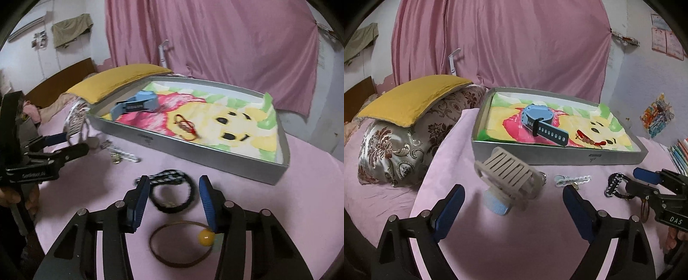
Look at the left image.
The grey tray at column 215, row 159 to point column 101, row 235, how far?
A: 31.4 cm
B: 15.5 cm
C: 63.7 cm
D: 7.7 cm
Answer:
B: 15.5 cm
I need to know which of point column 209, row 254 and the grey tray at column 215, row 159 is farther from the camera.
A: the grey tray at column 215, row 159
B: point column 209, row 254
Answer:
A: the grey tray at column 215, row 159
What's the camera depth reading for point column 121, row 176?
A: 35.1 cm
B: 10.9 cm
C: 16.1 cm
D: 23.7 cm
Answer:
C: 16.1 cm
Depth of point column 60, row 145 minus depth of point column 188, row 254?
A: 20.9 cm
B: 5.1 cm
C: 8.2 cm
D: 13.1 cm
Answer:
D: 13.1 cm
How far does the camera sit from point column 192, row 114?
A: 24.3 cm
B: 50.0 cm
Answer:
A: 24.3 cm
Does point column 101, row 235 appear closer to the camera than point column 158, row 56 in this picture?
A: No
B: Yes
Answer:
B: Yes
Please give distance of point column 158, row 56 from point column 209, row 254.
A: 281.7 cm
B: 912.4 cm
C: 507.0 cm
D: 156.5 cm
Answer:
D: 156.5 cm
